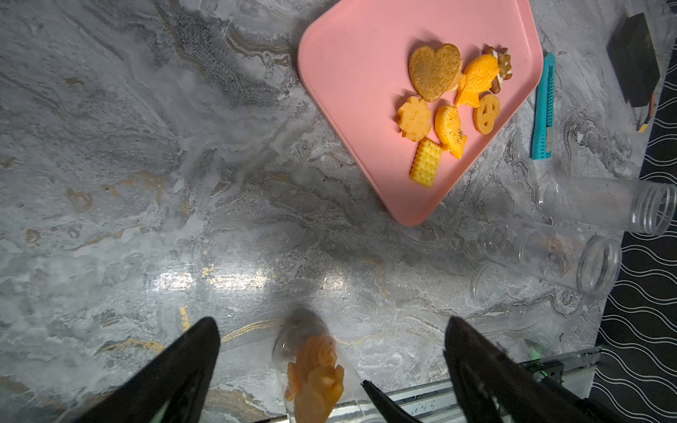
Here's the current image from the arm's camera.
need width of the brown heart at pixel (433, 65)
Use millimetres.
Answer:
49 millimetres
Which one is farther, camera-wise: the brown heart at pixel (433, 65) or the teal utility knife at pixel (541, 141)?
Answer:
the teal utility knife
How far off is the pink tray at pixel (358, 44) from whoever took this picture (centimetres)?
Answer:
22.8 centimetres
